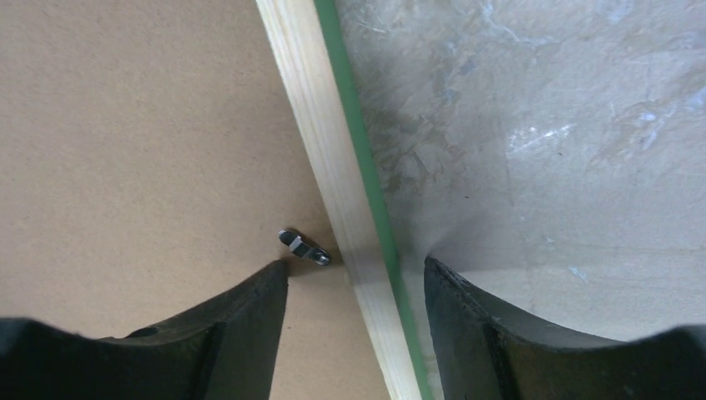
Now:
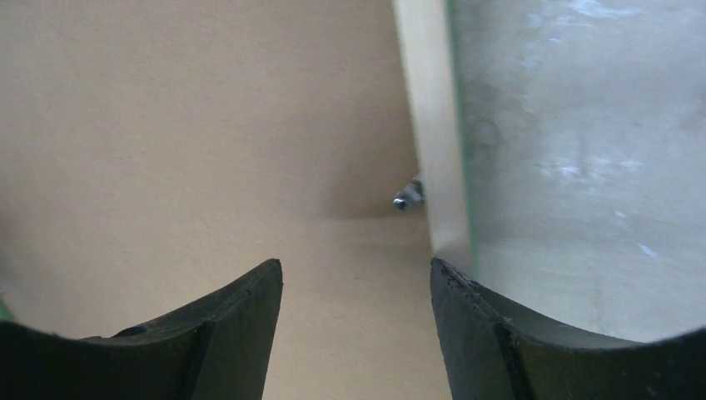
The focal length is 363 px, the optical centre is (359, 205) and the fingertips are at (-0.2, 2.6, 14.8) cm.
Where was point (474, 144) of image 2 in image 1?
[399, 178]
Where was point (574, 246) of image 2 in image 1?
[508, 272]
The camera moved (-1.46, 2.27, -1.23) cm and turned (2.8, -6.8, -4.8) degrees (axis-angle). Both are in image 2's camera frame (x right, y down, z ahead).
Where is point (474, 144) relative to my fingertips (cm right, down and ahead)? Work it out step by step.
In image 1: (399, 178)
Lens distortion: small
With the camera's turn undone = (399, 178) rotated by (-2.8, 6.8, 4.8) degrees = (445, 201)
Disparity in y = 201 - 144 = 57 px
Pixels from centre = 201 - 205 = -4 px
Depth = (focal length * move down - pixels from centre * move ahead) / disparity = (363 * 2.27 - (-4) * (-1.23)) / 57 = (824.01 - 4.92) / 57 = 819.09 / 57 = 14.4 cm
Right of the camera = (x - centre x) * depth / focal length = (474 - 359) * 14.4 / 363 = 4.6 cm
Down from the camera = (y - centre y) * depth / focal length = (144 - 205) * 14.4 / 363 = -2.4 cm
From the fingertips = (right, down, depth) - fingertips = (4.6, -2.4, 14.4) - (-0.2, 2.6, 14.8) = (4.8, -5.0, -0.4) cm
If I closed now, would that point be between the fingertips? no
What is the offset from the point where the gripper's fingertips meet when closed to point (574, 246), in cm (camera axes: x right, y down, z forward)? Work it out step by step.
In image 1: (508, 272)
Lens distortion: small
With the camera's turn undone = (508, 272) rotated by (-2.8, 6.8, 4.8) degrees = (556, 310)
Disparity in y = 310 - 246 = 64 px
Pixels from centre = 310 - 205 = 105 px
Depth = (focal length * move down - pixels from centre * move ahead) / disparity = (363 * 2.27 - 105 * (-1.23)) / 64 = (824.01 - (-129.15)) / 64 = 953.16 / 64 = 14.9 cm
Right of the camera = (x - centre x) * depth / focal length = (574 - 359) * 14.9 / 363 = 8.8 cm
Down from the camera = (y - centre y) * depth / focal length = (246 - 205) * 14.9 / 363 = 1.7 cm
From the fingertips = (right, down, depth) - fingertips = (8.8, 1.7, 14.9) - (-0.2, 2.6, 14.8) = (9.0, -0.9, 0.1) cm
If I closed now, would that point be between the fingertips? no
